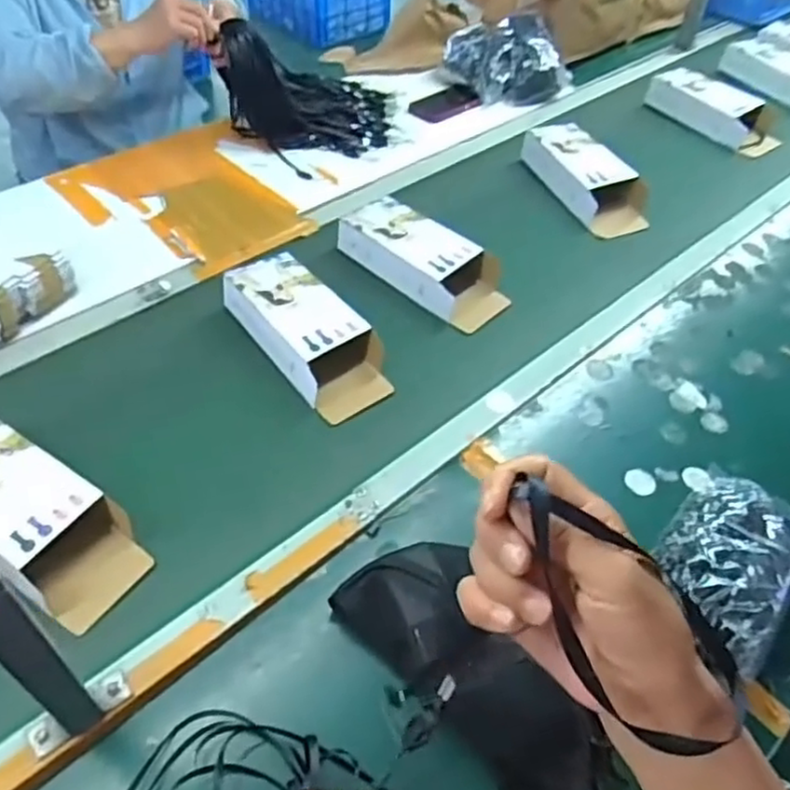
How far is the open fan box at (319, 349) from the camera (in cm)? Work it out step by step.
Edge pixels: (251, 263), (372, 405)
Actual size: about 23.5 cm
Apparent size = sqrt((372 - 251)^2 + (405 - 263)^2) = 187 px
Focal length: about 700 px
Depth = focal length * actual size / apparent size = 700 * 23.5 / 187 = 88.0 cm
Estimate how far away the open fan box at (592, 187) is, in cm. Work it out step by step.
Edge pixels: (538, 127), (642, 231)
Actual size: about 24.2 cm
Apparent size = sqrt((642 - 538)^2 + (231 - 127)^2) = 147 px
Depth = focal length * actual size / apparent size = 700 * 24.2 / 147 = 115.2 cm
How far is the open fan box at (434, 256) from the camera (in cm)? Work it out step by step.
Edge pixels: (350, 213), (504, 310)
Actual size: about 25.5 cm
Apparent size = sqrt((504 - 350)^2 + (310 - 213)^2) = 182 px
Depth = focal length * actual size / apparent size = 700 * 25.5 / 182 = 98.1 cm
